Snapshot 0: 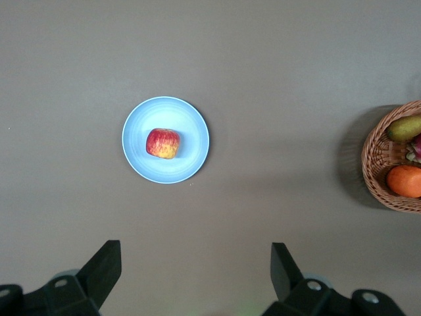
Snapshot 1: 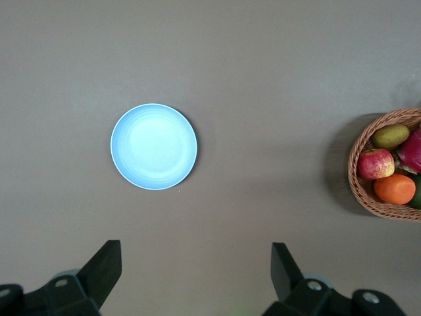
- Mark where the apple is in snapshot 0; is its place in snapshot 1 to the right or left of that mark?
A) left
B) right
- B)
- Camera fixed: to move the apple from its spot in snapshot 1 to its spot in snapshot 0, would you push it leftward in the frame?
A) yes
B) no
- A)
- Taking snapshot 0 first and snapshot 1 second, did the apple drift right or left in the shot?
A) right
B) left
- A)
